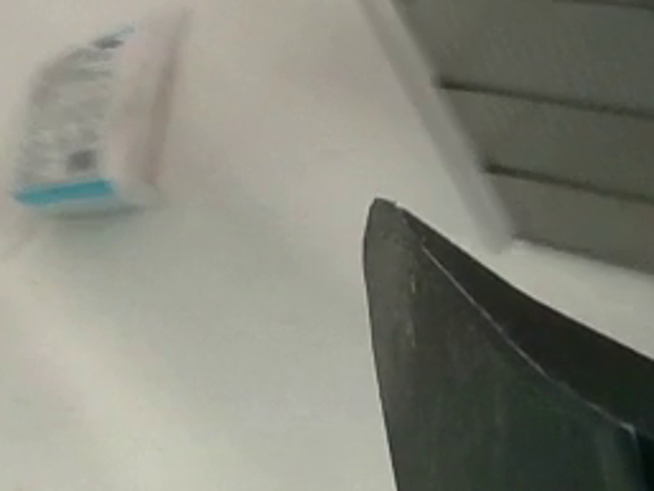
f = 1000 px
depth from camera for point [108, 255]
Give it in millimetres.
543 mm.
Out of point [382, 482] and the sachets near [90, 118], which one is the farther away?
The sachets near [90, 118].
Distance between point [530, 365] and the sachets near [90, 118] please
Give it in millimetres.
491 mm.
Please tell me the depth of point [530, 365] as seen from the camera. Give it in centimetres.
9 cm.
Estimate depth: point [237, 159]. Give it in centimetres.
55 cm.
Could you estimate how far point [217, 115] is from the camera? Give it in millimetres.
574 mm.
